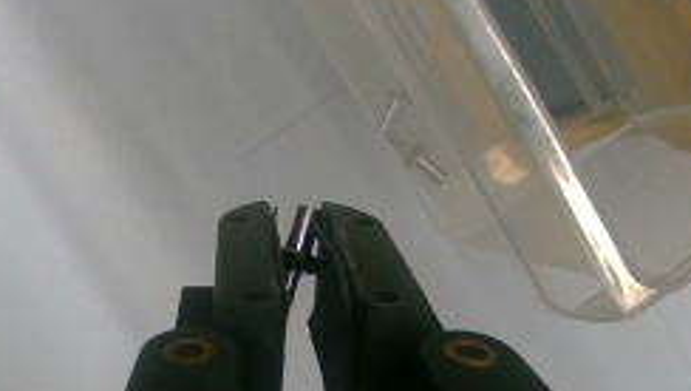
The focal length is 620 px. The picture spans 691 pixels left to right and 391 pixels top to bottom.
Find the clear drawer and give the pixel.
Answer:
(553, 114)

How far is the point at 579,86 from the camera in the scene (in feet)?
0.745

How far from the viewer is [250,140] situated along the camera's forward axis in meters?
0.288

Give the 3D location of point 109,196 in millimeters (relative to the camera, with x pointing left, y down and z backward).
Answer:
(108, 0, -269)

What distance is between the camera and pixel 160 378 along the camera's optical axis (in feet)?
0.211

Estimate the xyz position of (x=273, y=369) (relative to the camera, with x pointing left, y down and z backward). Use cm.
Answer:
(0.9, 2.2, -7.7)

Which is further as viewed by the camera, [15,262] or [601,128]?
[15,262]

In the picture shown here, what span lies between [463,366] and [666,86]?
0.542ft

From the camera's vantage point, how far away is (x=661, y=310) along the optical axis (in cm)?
35.1

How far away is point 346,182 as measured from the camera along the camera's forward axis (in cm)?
30.1

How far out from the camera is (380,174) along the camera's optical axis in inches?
12.06

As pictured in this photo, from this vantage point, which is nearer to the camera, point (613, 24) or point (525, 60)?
point (613, 24)

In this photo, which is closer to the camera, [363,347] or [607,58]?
[363,347]

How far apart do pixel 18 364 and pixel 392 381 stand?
240 millimetres

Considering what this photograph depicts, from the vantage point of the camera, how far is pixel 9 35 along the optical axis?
256mm

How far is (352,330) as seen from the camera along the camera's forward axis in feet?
0.268

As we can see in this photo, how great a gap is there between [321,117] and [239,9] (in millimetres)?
62

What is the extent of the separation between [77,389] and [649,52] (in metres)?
0.257
